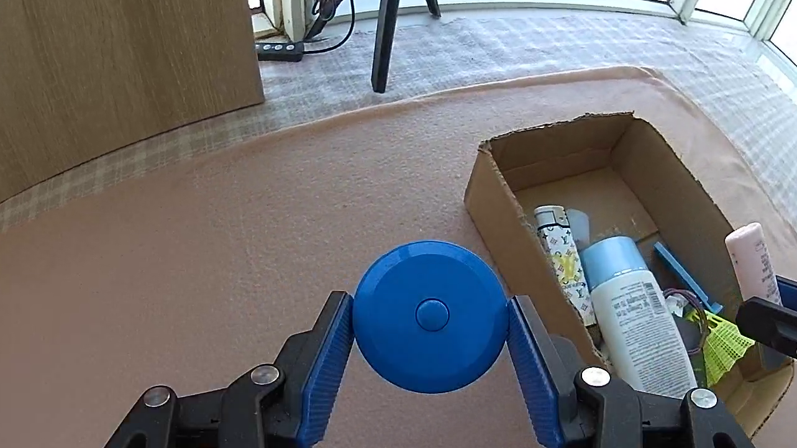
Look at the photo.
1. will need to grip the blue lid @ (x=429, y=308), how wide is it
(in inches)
1.9 inches
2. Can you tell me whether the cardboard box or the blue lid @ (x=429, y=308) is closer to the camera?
The blue lid
